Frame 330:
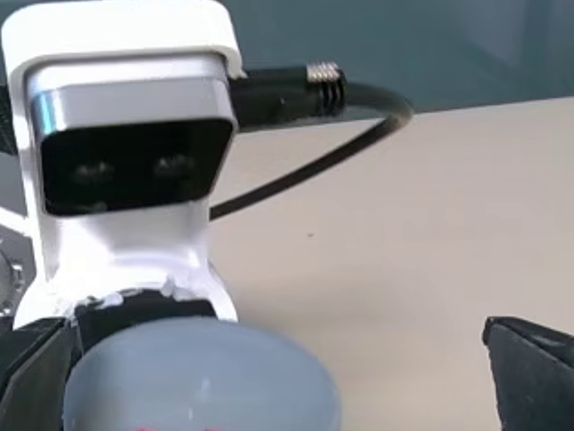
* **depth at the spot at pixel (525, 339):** 0.114 m
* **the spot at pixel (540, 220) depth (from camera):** 0.512 m
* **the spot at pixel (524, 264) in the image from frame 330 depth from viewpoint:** 0.459 m
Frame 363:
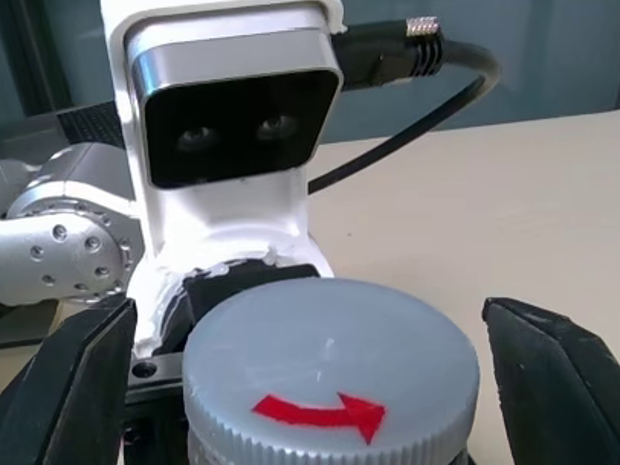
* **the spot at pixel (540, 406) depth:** 0.101 m
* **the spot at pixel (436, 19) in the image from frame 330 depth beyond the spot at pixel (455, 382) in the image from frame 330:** 0.816 m
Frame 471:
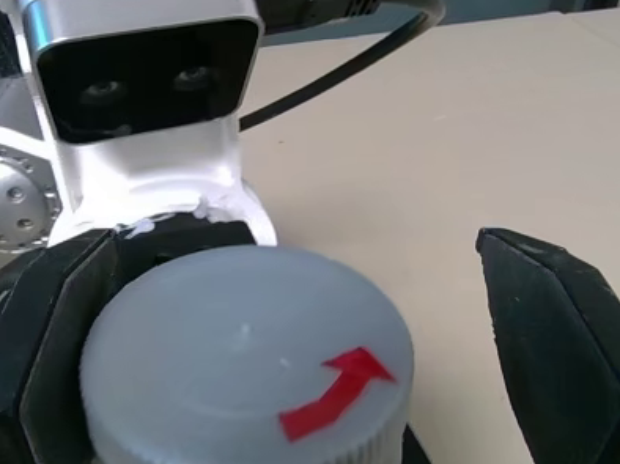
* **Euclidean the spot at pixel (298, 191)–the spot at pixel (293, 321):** 0.332 m
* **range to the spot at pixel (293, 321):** 0.102 m
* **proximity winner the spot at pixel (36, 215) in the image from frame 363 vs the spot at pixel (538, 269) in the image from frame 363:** the spot at pixel (36, 215) in the image from frame 363
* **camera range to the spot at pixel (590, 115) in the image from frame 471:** 0.518 m
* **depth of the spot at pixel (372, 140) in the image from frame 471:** 0.489 m
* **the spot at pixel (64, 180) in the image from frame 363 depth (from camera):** 0.204 m
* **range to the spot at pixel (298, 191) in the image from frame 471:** 0.431 m
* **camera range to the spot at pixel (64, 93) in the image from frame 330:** 0.147 m
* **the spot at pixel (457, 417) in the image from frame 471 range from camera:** 0.279 m
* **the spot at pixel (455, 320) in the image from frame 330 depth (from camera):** 0.404 m
